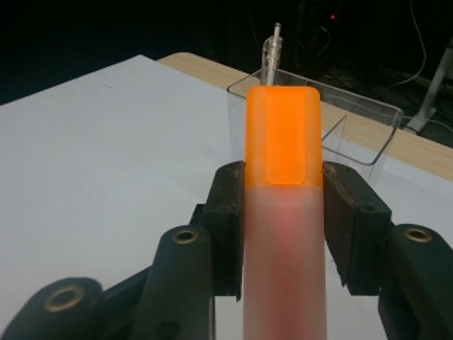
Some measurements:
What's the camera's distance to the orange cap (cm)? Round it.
It's about 9 cm away.
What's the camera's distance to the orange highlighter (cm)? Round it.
It's about 8 cm away.
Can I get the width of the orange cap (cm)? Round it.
roughly 2 cm
